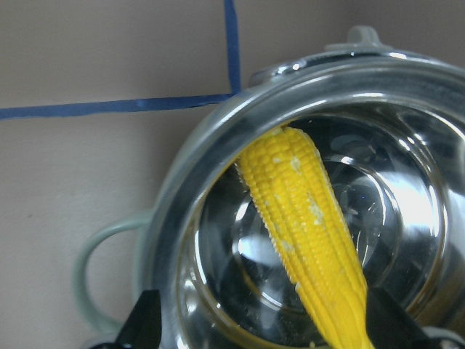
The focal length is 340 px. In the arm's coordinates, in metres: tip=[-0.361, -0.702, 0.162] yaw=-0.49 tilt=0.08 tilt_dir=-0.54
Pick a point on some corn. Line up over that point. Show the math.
Corn: at (283, 172)
Spot straight below the gripper: (240, 232)
Error right in the image ≈ 0.026 m
Error up in the image ≈ 0.051 m
Image right, in the arm's axes = (cos(yaw), sin(yaw)) = (cos(-0.49), sin(-0.49)) = (0.882, -0.471)
Image up, in the arm's axes = (-sin(yaw), cos(yaw)) = (0.471, 0.882)
Move = error right × image right + error up × image up = 0.026 × (0.882, -0.471) + 0.051 × (0.471, 0.882) = (0.047, 0.033) m
Target = tip + move = (-0.361, -0.702) + (0.047, 0.033) = (-0.314, -0.669) m
Length of the move = √(0.047² + 0.033²) = 0.057 m
Lined up before the move (within 0.02 m)? 0.057 ≥ 0.02, so no
